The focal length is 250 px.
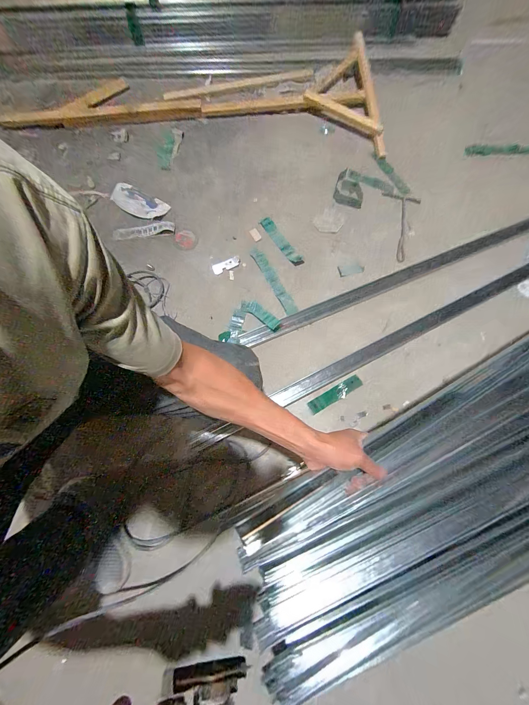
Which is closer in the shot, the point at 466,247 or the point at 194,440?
the point at 194,440

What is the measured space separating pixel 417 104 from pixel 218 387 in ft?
5.281

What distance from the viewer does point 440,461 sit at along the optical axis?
27.88 inches

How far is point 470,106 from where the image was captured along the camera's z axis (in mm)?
1044

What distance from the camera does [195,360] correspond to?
0.371m

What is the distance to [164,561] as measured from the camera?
648 millimetres

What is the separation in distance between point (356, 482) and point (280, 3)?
193.6cm

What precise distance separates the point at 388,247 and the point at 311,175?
438mm

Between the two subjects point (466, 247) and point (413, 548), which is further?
point (466, 247)

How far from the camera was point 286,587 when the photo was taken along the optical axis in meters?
0.605

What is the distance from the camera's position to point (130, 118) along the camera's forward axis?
1013 mm

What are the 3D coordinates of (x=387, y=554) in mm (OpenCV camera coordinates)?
(301, 495, 621)

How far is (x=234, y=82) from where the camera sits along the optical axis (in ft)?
3.606

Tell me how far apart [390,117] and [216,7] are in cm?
88.2

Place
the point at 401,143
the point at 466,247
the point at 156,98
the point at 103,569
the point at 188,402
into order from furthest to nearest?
the point at 401,143, the point at 156,98, the point at 466,247, the point at 103,569, the point at 188,402

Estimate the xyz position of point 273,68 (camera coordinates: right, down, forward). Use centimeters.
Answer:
(3.8, -125.7, 112.2)

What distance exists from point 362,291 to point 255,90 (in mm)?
1001

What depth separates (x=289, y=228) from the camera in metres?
0.937

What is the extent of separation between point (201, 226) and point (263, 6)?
40.74 inches

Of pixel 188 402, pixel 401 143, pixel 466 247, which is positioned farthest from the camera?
pixel 401 143

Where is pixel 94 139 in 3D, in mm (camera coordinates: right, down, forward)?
(-664, -834, 989)

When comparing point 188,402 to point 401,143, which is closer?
point 188,402

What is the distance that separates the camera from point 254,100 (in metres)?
1.066
